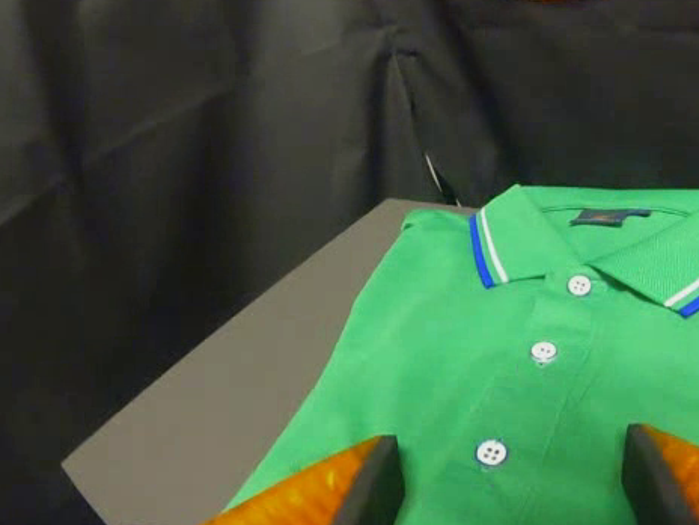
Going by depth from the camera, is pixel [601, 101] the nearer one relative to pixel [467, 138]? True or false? True
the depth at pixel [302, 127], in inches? Approximately 38.6 in
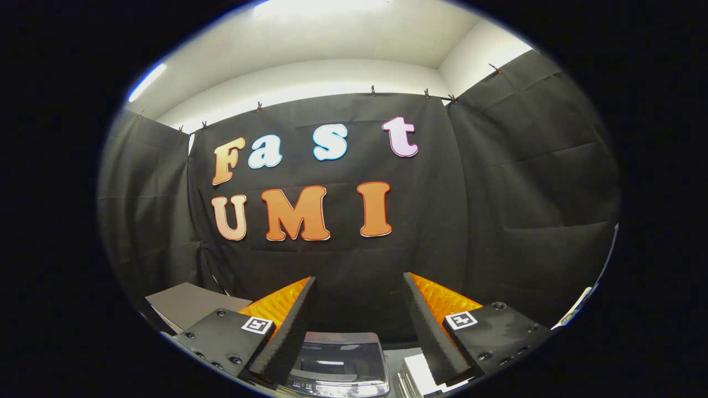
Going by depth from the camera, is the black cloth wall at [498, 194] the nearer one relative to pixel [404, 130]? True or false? True
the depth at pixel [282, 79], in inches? Approximately 45.3 in
